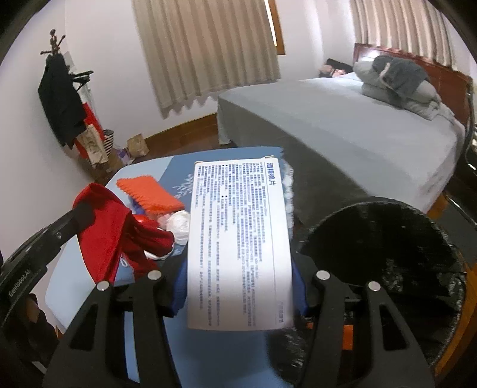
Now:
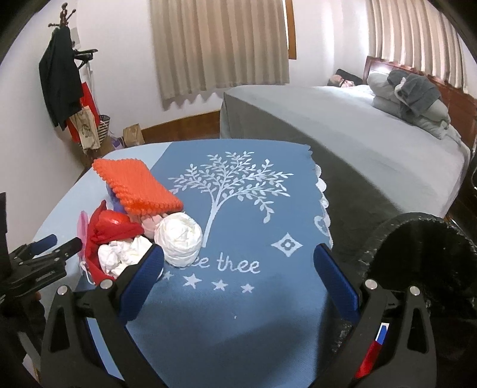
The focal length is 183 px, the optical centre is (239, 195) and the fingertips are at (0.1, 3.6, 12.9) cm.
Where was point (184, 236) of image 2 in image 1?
[184, 224]
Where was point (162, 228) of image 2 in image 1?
[171, 221]
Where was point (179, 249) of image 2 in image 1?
[181, 232]
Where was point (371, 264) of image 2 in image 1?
[311, 241]
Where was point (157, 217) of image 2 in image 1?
[167, 215]
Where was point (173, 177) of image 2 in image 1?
[176, 186]
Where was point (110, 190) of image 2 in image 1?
[132, 200]
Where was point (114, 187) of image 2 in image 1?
[137, 198]
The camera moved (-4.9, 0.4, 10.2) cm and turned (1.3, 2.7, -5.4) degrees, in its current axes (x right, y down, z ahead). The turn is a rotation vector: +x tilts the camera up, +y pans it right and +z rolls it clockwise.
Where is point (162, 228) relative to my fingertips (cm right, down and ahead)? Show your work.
Same point in image 1: (171, 221)
Lens distortion: small
With the camera's turn undone = (171, 221) rotated by (-1.3, -2.7, 5.4) degrees = (158, 219)
Parallax in y = 219 - 228 = -9 px, too small to triangulate
Estimated depth ≈ 17.7 cm
Right of the camera ≈ -8.1 cm
Down from the camera ≈ 3.4 cm
From the fingertips = (right, down, depth) - fingertips = (-8.1, 3.4, 17.7) - (0.1, 3.6, 12.9) = (-8.2, -0.2, 4.8) cm
Between the fingers? no
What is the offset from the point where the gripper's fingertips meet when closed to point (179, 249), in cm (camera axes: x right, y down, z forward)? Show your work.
Same point in image 1: (181, 232)
Lens distortion: small
With the camera's turn undone = (181, 232) rotated by (-1.3, -2.7, 5.4) degrees = (168, 231)
Parallax in y = 231 - 249 = -18 px
Pixels from centre = 231 - 195 = 36 px
Depth = (focal length × move down - pixels from centre × move ahead) / parallax = (183 × 0.4 - 36 × 10.2) / (-18) = (73.2 - 367.2) / (-18) = -294 / (-18) = 16.3 cm
Right of the camera ≈ -5.8 cm
Down from the camera ≈ 5.1 cm
From the fingertips = (right, down, depth) - fingertips = (-5.8, 5.1, 16.3) - (0.1, 3.6, 12.9) = (-5.9, 1.5, 3.4) cm
Between the fingers? no
